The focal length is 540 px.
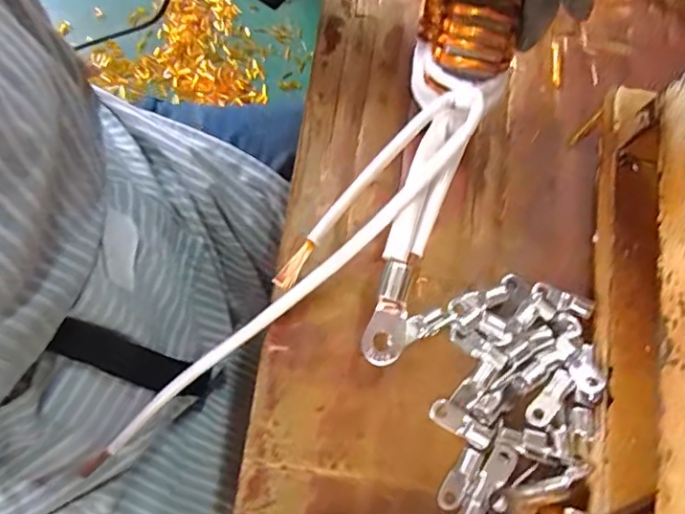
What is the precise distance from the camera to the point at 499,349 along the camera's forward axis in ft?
0.978

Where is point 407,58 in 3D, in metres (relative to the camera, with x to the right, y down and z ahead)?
(0.042, -0.130, 0.355)

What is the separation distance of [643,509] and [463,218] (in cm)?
17.1

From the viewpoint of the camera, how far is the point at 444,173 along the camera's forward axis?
0.276m

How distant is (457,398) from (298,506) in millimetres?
99

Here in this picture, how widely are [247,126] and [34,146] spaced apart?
24.2cm

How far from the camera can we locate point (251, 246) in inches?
17.65

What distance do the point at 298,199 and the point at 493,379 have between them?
0.489 feet

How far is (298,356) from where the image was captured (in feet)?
0.972

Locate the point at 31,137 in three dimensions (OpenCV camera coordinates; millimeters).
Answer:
(-131, -51, 224)

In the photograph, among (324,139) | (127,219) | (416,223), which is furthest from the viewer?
(127,219)

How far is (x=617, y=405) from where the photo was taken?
29.0 centimetres

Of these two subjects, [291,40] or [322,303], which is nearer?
[322,303]

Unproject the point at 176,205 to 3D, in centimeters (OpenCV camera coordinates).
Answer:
(-13.4, -4.2, 43.4)

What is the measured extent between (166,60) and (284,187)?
814mm

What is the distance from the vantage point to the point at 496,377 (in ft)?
0.973

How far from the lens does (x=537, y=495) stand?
0.280 m

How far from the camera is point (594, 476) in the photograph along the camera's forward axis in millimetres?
283

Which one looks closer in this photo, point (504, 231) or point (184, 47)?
point (504, 231)

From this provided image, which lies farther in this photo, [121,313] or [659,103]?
[121,313]

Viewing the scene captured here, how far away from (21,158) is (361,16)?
0.232 m

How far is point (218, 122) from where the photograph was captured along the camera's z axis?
465mm

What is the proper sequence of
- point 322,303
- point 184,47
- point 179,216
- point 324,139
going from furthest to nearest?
1. point 184,47
2. point 179,216
3. point 324,139
4. point 322,303
